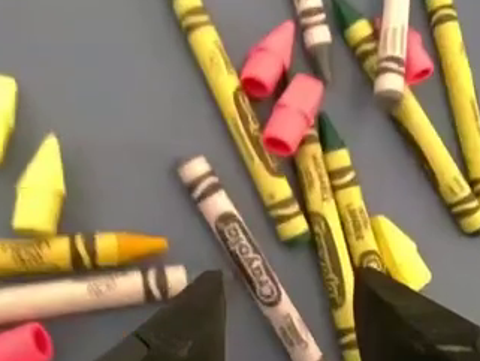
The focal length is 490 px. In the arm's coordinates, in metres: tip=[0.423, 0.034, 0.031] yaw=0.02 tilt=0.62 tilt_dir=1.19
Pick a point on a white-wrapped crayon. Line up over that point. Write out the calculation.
White-wrapped crayon: at (257, 277)
Where the gripper would land: (254, 304)
Offset right in the picture ≈ 0.001 m
Offset up in the picture ≈ 0.008 m
Picture right, in the arm's axes = (cos(yaw), sin(yaw)) = (cos(0.02), sin(0.02)) = (1.000, 0.020)
Picture up, in the arm's axes = (-sin(yaw), cos(yaw)) = (-0.020, 1.000)
Move = offset right × picture right + offset up × picture up = 0.001 × (1.000, 0.020) + 0.008 × (-0.020, 1.000) = (0.001, 0.008) m
Goal = tip + move = (0.423, 0.034) + (0.001, 0.008) = (0.424, 0.042) m
Length of the move = √(0.001² + 0.008²) = 0.008 m
Lined up before the move (within 0.02 m)? 0.008 < 0.02, so yes
